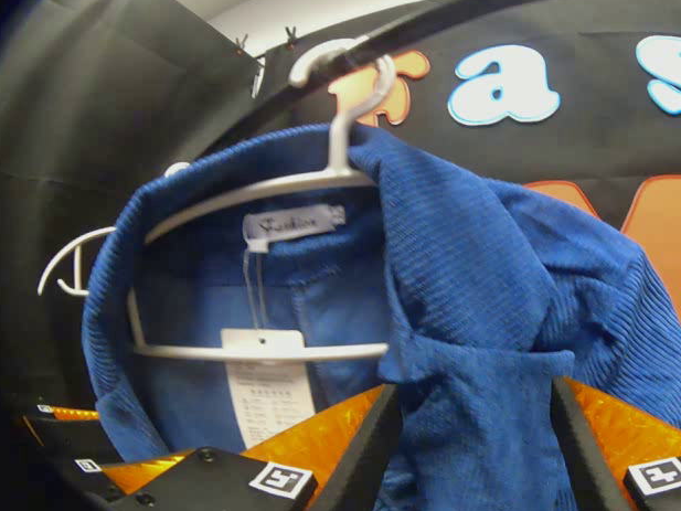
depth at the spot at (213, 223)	19.6 cm.
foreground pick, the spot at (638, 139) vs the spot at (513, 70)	The spot at (638, 139).
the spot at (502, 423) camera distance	13.8 cm.
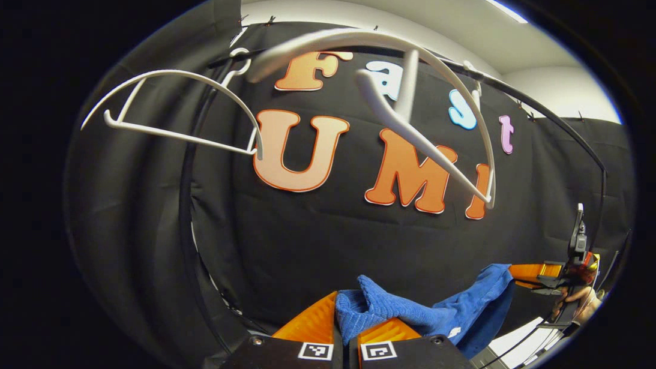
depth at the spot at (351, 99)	63.4 cm.
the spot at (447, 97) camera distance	65.8 cm.
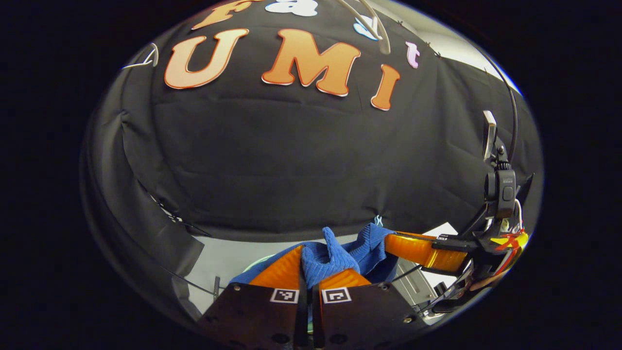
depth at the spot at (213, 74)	30.6 cm.
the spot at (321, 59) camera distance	36.0 cm.
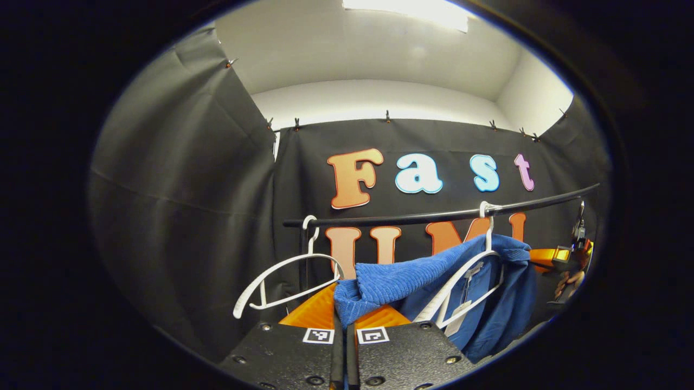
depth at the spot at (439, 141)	82.8 cm.
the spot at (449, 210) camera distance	69.6 cm.
